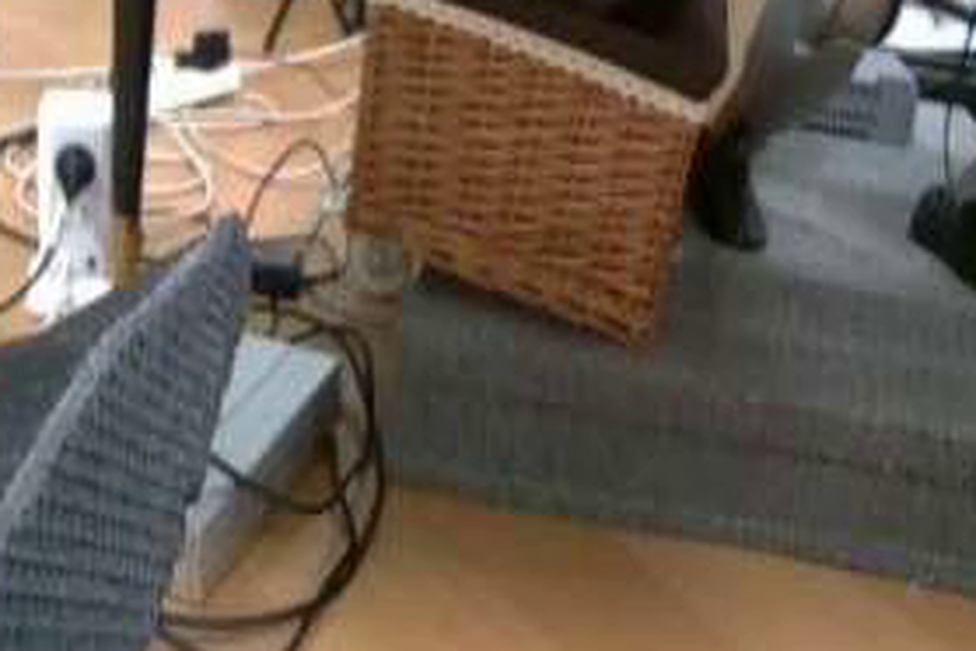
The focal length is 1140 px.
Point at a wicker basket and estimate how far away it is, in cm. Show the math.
Location: (522, 162)
Edges: (361, 104), (678, 225)
Size in the image = sqrt((678 - 361)**2 + (225 - 104)**2) = 339 px
True size ~ 29.1 cm
Distance = focal length * true size / size in the image = 1140 * 29.1 / 339 = 97.9 cm
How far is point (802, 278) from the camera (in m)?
1.227
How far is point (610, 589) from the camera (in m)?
0.954
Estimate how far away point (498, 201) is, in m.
1.018
